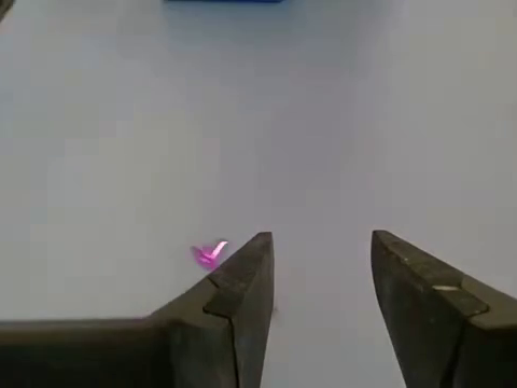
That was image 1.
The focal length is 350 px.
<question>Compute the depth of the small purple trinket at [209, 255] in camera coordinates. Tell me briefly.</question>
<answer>Roughly 24 centimeters.</answer>
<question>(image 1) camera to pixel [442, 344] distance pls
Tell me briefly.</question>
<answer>Estimated at 6 centimeters.</answer>
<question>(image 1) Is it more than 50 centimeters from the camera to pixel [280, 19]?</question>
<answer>no</answer>
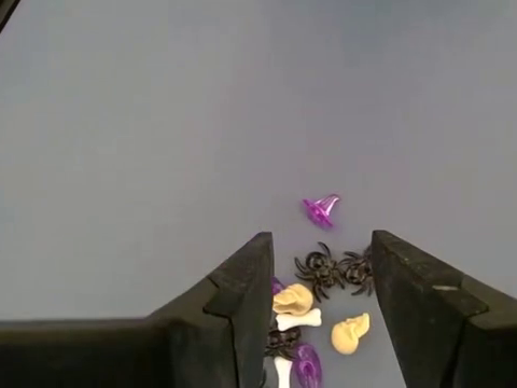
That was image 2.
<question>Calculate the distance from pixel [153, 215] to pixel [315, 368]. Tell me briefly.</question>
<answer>~13 centimeters</answer>
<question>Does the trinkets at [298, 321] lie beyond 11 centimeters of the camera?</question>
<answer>yes</answer>
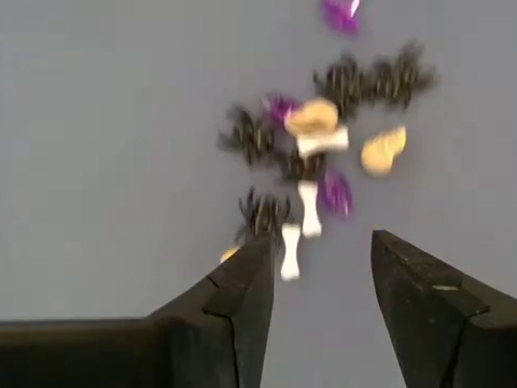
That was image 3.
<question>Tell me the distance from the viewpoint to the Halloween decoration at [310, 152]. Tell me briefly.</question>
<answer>The depth is 17 centimeters.</answer>
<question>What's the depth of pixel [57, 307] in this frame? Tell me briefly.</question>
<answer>Estimated at 19 centimeters.</answer>
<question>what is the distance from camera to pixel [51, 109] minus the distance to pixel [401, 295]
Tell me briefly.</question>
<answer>It's 12 centimeters farther away.</answer>
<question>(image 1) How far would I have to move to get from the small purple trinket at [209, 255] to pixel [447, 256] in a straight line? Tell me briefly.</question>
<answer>They're about 15 centimeters apart.</answer>
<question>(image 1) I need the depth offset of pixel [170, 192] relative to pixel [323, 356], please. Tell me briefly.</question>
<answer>6 centimeters more distance.</answer>
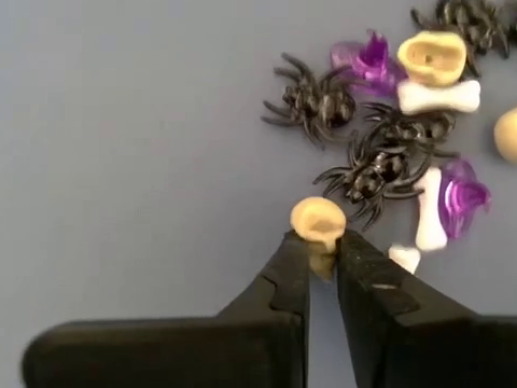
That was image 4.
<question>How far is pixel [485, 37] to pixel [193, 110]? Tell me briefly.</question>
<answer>They're about 9 centimeters apart.</answer>
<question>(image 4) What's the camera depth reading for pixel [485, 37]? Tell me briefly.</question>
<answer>Depth: 10 centimeters.</answer>
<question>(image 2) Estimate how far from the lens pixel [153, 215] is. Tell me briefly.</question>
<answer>Estimated at 23 centimeters.</answer>
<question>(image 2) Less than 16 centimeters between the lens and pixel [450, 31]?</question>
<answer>no</answer>
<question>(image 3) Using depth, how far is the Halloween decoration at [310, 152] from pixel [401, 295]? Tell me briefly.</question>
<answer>The distance is about 10 centimeters.</answer>
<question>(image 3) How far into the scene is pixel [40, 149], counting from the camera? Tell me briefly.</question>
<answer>It's about 20 centimeters away.</answer>
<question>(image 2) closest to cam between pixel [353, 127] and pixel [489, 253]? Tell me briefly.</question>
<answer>Pixel [489, 253] is closer to the camera.</answer>
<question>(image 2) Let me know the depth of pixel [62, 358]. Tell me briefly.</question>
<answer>Estimated at 4 centimeters.</answer>
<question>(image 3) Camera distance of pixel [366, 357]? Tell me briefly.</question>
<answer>Roughly 16 centimeters from the viewpoint.</answer>
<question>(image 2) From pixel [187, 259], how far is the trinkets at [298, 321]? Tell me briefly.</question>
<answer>I get 7 centimeters.</answer>
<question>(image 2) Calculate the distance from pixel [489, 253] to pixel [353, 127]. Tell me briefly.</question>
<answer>That's roughly 11 centimeters.</answer>
